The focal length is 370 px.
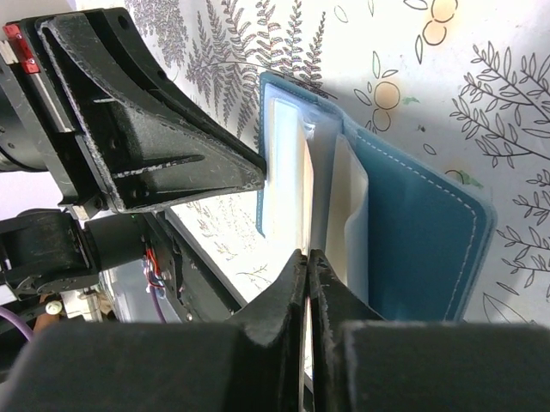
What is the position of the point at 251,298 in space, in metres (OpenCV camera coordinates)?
(-0.018, 0.073, 0.298)

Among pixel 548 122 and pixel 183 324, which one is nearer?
pixel 183 324

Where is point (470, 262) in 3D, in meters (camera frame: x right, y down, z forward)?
(0.063, 0.018, 0.114)

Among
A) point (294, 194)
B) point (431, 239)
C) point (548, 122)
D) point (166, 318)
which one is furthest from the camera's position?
point (166, 318)

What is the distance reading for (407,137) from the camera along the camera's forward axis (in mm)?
142

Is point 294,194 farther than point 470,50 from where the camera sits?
Yes

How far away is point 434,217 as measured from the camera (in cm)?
12.0

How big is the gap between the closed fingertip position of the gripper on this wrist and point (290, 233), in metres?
0.064

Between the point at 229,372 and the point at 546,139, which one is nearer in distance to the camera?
the point at 229,372

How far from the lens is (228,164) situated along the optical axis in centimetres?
20.1

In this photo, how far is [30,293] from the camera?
40.2 cm

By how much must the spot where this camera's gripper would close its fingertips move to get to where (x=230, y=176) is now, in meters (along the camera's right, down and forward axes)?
(-0.037, -0.036, 0.057)

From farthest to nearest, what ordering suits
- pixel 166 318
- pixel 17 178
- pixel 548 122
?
pixel 17 178, pixel 166 318, pixel 548 122

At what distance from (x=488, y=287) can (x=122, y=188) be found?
7.19 inches

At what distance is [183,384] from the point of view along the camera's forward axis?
0.031m

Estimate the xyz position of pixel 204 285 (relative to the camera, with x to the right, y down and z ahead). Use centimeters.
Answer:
(-6.8, 7.9, 37.5)

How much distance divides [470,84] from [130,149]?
0.167 m

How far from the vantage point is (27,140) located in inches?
8.17

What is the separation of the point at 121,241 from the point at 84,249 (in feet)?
0.128

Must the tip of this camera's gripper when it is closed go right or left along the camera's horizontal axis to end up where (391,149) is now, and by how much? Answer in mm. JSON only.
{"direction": "right", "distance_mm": 29}

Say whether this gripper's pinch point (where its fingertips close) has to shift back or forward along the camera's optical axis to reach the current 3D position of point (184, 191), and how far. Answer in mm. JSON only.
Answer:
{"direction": "forward", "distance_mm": 66}

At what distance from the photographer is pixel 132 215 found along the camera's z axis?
18.24 inches

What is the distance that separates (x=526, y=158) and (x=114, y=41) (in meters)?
0.198

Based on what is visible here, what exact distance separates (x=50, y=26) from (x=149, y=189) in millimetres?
88

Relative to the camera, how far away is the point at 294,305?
0.289ft

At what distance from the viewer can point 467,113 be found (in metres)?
0.120

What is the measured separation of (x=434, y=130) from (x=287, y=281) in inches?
3.07
